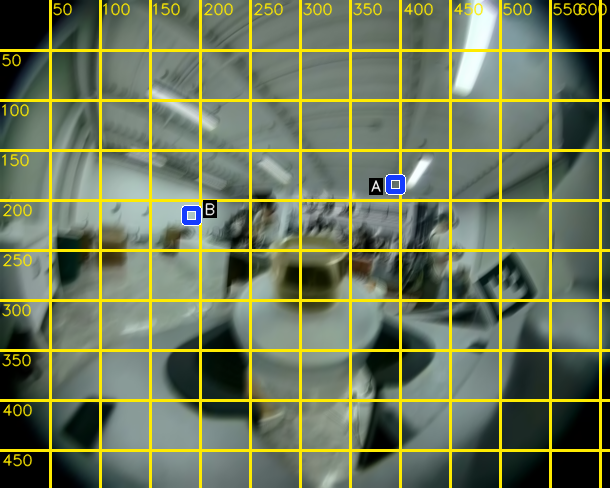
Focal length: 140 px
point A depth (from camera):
336 centimetres
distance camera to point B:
475 centimetres
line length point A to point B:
702 centimetres
